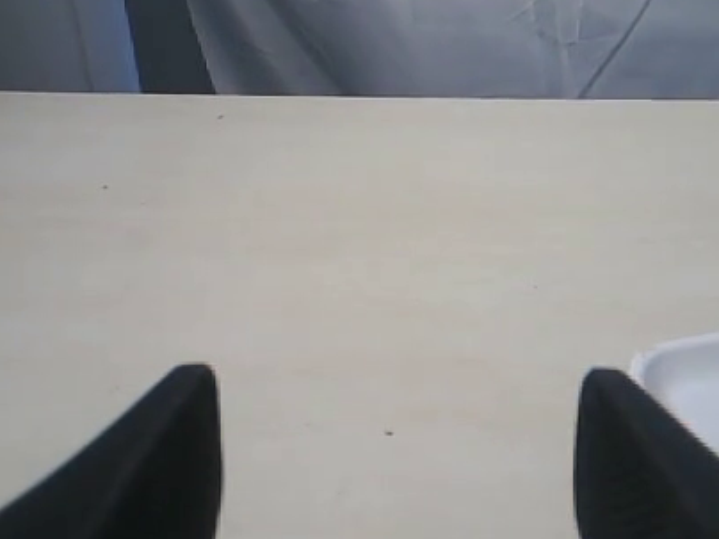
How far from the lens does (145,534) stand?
0.303 ft

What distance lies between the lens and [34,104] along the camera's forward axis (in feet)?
2.231

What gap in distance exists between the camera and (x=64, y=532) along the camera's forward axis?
80mm

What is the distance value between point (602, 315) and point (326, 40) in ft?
1.571

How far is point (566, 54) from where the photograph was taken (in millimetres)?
793

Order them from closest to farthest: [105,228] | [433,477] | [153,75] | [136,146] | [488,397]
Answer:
1. [433,477]
2. [488,397]
3. [105,228]
4. [136,146]
5. [153,75]

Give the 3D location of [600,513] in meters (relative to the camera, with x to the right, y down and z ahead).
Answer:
(0.029, 0.029, 0.108)

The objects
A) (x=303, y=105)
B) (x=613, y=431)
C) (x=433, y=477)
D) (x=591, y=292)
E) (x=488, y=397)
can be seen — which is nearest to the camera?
(x=613, y=431)

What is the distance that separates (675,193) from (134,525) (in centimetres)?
50.3

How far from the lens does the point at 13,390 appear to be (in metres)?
0.403

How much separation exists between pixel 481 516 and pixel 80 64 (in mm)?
735

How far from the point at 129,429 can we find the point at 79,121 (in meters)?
0.592

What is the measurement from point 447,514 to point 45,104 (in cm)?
49.0

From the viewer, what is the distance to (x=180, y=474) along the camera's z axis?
0.337ft

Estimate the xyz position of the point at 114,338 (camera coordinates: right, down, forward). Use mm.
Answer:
(-117, 33, 431)

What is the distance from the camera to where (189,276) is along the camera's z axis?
0.474 meters

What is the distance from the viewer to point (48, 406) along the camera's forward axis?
0.393 metres

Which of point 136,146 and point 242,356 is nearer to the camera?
point 242,356

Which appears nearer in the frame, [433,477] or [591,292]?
[433,477]

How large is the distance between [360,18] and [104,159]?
12.29 inches

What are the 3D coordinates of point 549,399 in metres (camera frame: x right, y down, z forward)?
(0.083, 0.056, 0.386)

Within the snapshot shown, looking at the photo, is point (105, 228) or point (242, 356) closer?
point (242, 356)

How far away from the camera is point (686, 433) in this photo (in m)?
0.099
